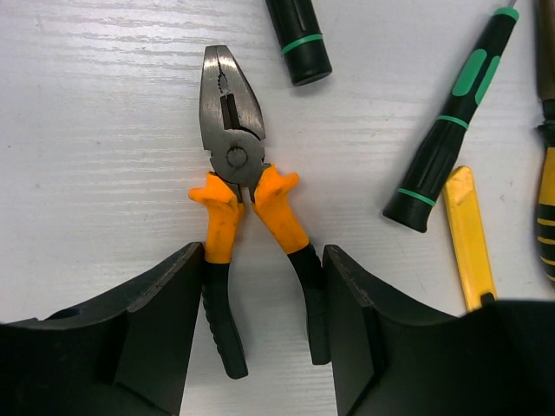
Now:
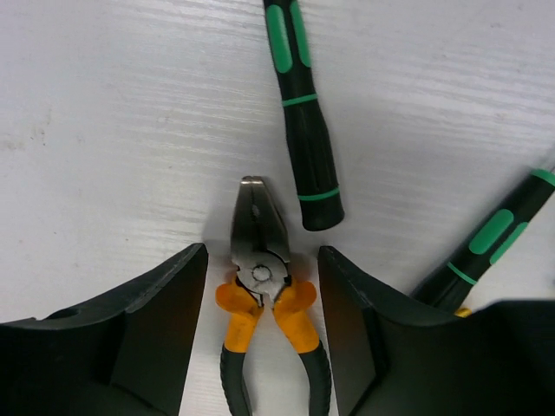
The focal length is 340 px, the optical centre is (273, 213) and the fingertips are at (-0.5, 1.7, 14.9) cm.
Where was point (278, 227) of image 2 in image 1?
[251, 97]
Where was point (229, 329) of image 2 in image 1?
[208, 234]
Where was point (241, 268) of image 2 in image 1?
[214, 153]
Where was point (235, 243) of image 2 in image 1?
[204, 124]
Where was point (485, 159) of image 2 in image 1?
[447, 12]
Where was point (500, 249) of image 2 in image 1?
[483, 83]
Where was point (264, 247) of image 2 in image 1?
[236, 124]
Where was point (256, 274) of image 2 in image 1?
[231, 158]
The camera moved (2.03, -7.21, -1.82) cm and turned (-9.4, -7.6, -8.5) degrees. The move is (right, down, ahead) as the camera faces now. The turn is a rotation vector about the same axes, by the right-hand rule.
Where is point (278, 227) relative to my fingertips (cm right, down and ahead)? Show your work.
In image 1: (251, 97)
Lens distortion: small
Without the rotation = (251, 97) rotated by (9.4, 7.6, 8.5) degrees = (319, 31)
Disparity in y = 31 - 227 = -196 px
Pixels from centre = 31 - 213 = -182 px
Depth = (focal length * move down - pixels from centre * move ahead) / disparity = (340 * (-7.21) - (-182) * (-1.82)) / (-196) = (-2451.4 - 331.24) / (-196) = -2782.64 / (-196) = 14.2 cm
Right of the camera = (x - centre x) * depth / focal length = (278 - 273) * 14.2 / 340 = 0.2 cm
Down from the camera = (y - centre y) * depth / focal length = (227 - 213) * 14.2 / 340 = 0.6 cm
From the fingertips = (right, down, depth) - fingertips = (0.2, 0.6, 14.2) - (-0.5, 1.7, 14.9) = (0.7, -1.1, -0.7) cm
Would the fingertips close on that exact spot? maybe
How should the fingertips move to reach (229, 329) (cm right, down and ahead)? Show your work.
In image 1: (208, 234)
Lens distortion: small
Without the rotation = (208, 234) rotated by (9.4, 7.6, 8.5) degrees = (255, 172)
Disparity in y = 172 - 329 = -157 px
Pixels from centre = 172 - 213 = -41 px
Depth = (focal length * move down - pixels from centre * move ahead) / disparity = (340 * (-7.21) - (-41) * (-1.82)) / (-157) = (-2451.4 - 74.62) / (-157) = -2526.02 / (-157) = 16.1 cm
Right of the camera = (x - centre x) * depth / focal length = (229 - 273) * 16.1 / 340 = -2.1 cm
Down from the camera = (y - centre y) * depth / focal length = (329 - 213) * 16.1 / 340 = 5.5 cm
From the fingertips = (right, down, depth) - fingertips = (-2.1, 5.5, 16.1) - (-0.5, 1.7, 14.9) = (-1.6, 3.8, 1.2) cm
Would the fingertips close on that exact spot? no
